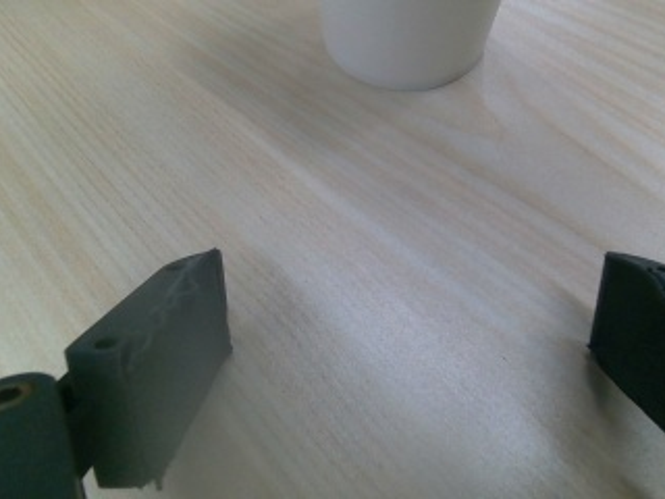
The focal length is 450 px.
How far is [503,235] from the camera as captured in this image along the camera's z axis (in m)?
0.114

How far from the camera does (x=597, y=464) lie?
3.46 inches

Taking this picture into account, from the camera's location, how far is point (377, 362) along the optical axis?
0.102 meters

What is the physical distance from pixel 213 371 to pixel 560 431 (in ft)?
0.245

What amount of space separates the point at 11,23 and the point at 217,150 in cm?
10.1

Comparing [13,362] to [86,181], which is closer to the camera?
[13,362]

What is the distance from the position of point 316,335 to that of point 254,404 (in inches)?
0.79

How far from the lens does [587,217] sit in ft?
0.378

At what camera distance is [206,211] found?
0.125 m

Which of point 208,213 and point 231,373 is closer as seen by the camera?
point 231,373

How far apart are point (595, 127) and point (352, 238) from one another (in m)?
0.082

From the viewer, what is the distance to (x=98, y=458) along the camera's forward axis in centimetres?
6.4

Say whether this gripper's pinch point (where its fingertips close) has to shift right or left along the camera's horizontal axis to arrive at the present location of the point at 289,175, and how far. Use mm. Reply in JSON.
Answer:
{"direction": "left", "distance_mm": 30}

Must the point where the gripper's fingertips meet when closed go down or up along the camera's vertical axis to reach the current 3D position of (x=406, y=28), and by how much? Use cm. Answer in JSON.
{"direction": "up", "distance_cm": 6.6}

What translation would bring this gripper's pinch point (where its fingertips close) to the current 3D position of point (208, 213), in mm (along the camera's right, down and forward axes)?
(-51, -16, 13)

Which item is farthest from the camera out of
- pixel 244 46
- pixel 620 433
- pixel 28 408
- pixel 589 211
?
pixel 244 46

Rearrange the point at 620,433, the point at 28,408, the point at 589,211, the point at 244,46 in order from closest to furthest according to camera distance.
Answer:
1. the point at 28,408
2. the point at 620,433
3. the point at 589,211
4. the point at 244,46

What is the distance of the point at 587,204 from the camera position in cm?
11.7

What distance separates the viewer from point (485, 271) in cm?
11.0

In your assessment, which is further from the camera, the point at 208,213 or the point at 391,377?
the point at 208,213

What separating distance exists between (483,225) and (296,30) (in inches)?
3.82

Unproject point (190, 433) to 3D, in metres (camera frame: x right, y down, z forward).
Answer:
(-0.030, 0.039, 0.097)

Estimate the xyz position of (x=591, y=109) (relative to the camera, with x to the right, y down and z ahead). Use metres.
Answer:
(0.080, -0.043, 0.133)

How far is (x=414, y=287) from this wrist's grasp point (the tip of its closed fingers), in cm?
0.4

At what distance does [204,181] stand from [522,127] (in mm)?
94

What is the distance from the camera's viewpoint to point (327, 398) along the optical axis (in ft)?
0.324

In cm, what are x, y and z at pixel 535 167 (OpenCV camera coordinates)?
(5.8, -2.3, 12.4)
